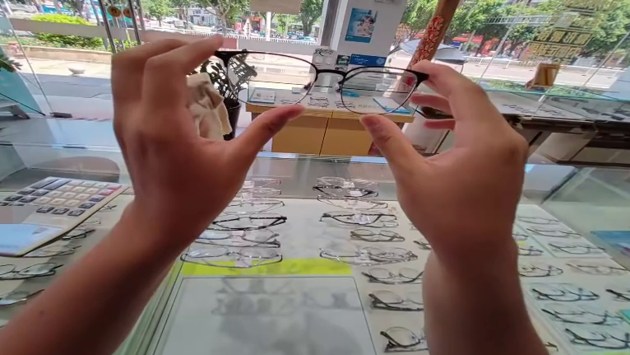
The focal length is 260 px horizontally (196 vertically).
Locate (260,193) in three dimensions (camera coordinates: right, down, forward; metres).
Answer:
(-0.116, 0.042, 0.559)

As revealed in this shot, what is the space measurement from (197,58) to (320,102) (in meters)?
1.80

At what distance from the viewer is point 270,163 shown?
2312mm

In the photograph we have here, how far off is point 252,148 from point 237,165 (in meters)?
0.02

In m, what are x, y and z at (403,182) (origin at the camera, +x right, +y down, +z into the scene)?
(0.056, 0.003, 0.172)

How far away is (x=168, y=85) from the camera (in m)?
0.11

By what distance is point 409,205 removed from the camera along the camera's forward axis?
17.6cm

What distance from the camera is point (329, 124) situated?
1.88 metres

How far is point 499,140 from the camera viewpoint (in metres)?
0.14

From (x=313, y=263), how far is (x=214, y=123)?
23.12 inches

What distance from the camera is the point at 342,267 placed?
0.67 metres

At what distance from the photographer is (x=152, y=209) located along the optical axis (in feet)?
0.51

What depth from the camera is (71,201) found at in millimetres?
446

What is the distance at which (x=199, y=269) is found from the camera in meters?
0.60

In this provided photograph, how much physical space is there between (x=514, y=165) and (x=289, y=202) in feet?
2.26

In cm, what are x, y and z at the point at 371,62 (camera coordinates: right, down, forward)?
(46.0, -122.7, 189.5)
